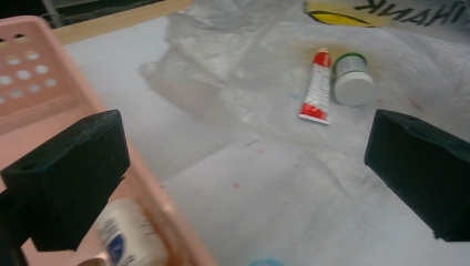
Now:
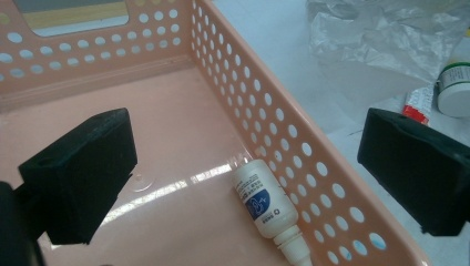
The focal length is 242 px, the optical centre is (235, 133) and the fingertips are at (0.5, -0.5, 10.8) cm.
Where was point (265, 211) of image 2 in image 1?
[120, 260]
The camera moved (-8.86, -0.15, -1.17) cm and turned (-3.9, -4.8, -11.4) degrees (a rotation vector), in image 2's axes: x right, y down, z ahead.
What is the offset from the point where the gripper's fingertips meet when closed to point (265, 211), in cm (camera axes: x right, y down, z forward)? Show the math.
Same point in image 1: (120, 260)
Lens distortion: small
Without the rotation = (120, 260) rotated by (3.9, 4.8, 11.4) degrees = (127, 214)
Parallax in x = 127 - 265 = -138 px
Pixels from centre = 127 - 235 = -108 px
Depth = (focal length * move right - pixels from centre * move ahead) / parallax = (242 * (-8.86) - (-108) * (-1.17)) / (-138) = (-2144.12 - 126.36) / (-138) = -2270.48 / (-138) = 16.5 cm
Right of the camera = (x - centre x) * depth / focal length = (265 - 235) * 16.5 / 242 = 2.0 cm
Down from the camera = (y - centre y) * depth / focal length = (211 - 133) * 16.5 / 242 = 5.3 cm
Offset = (right, down, depth) - fingertips = (2.0, 5.3, 16.5) - (0.5, -0.5, 10.8) = (1.5, 5.8, 5.7) cm
If I closed now, would that point be between the fingertips? no
